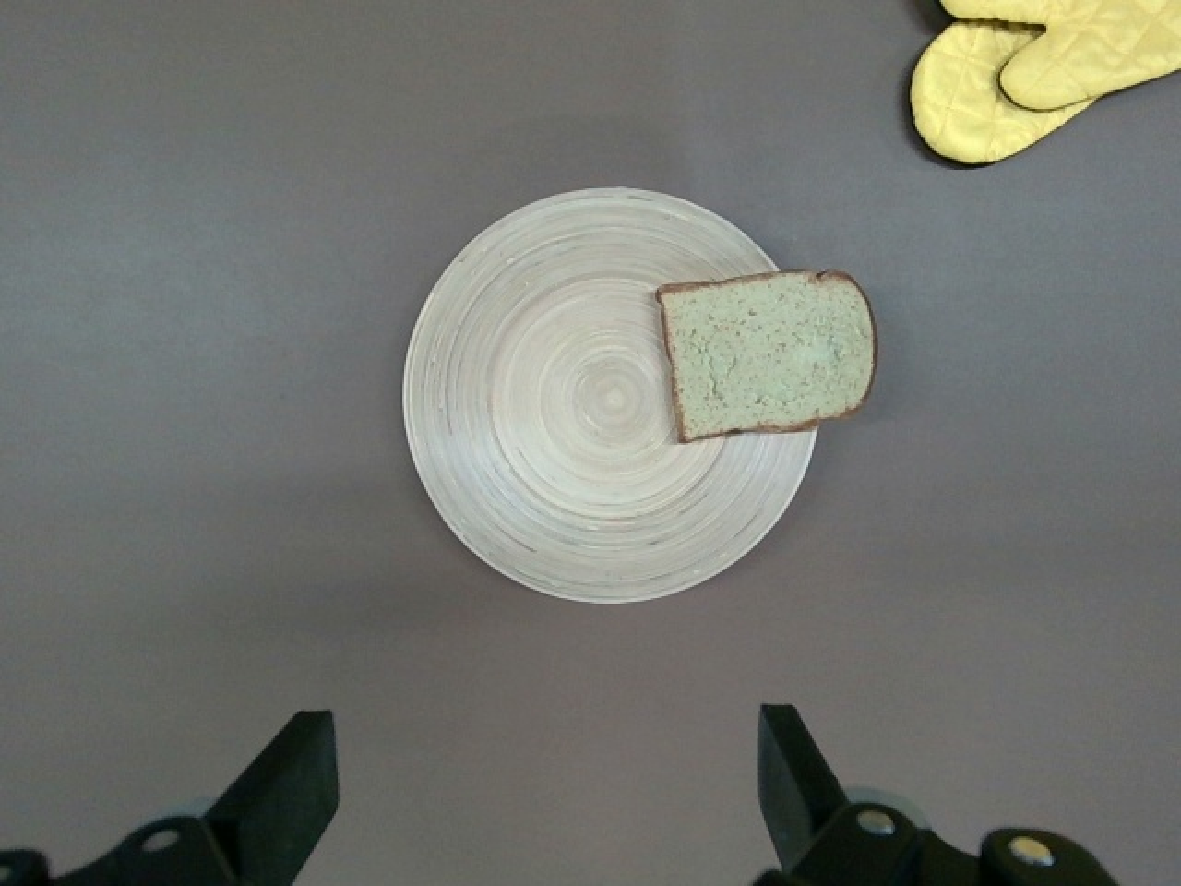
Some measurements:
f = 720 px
the bread at [772, 351]_width: 0.140 m
depth to the plate at [550, 462]: 0.550 m
